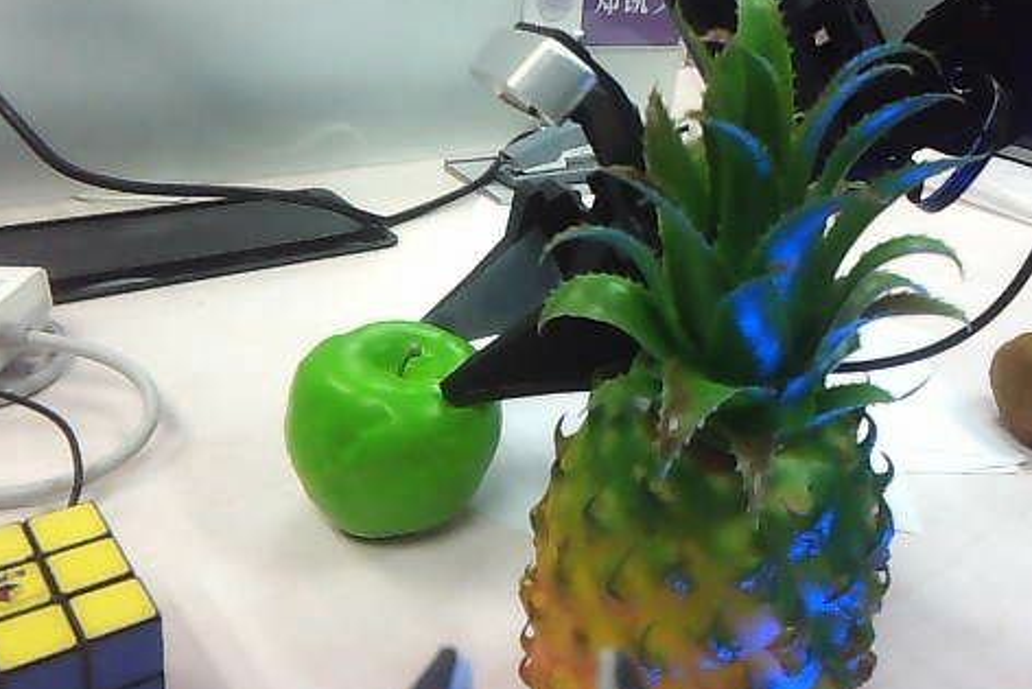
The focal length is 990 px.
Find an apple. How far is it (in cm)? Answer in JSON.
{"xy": [390, 458], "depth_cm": 34.8}
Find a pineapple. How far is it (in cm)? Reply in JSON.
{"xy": [711, 517], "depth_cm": 23.8}
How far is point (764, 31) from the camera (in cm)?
21.5
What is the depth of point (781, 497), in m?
0.24
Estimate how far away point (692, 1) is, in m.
0.39
